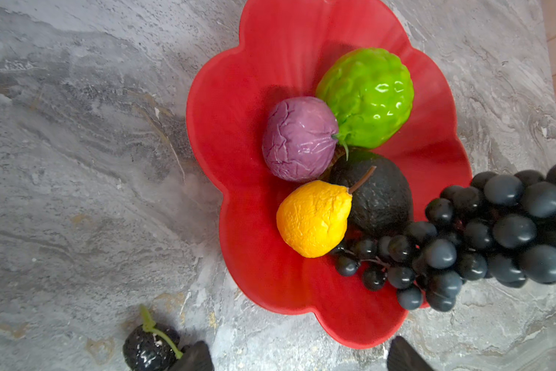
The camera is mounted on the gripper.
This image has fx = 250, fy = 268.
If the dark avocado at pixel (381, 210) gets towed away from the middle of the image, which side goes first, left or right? right
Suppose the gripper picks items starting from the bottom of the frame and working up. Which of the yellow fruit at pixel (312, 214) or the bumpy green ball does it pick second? the bumpy green ball
